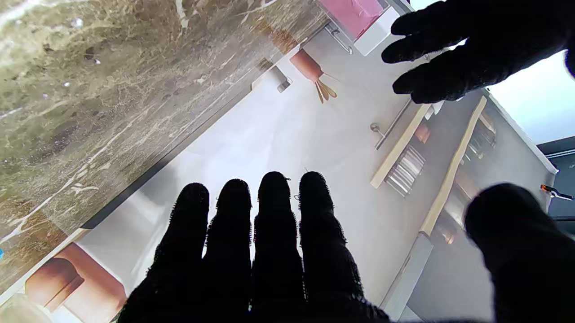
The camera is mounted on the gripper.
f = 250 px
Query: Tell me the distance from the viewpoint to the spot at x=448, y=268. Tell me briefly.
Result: Measured from the camera, the spot at x=448, y=268 is 28.5in away.
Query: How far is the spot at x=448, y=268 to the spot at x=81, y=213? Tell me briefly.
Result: The distance separating the spot at x=448, y=268 and the spot at x=81, y=213 is roughly 35.8in.
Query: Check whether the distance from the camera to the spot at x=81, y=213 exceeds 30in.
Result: no
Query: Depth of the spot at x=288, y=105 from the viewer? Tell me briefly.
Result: The camera sees the spot at x=288, y=105 at a depth of 27.5in.
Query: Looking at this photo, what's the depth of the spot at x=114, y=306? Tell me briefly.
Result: Seen from the camera, the spot at x=114, y=306 lies at a depth of 18.5in.
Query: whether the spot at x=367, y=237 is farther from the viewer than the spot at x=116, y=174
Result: yes
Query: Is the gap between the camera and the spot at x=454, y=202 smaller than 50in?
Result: yes
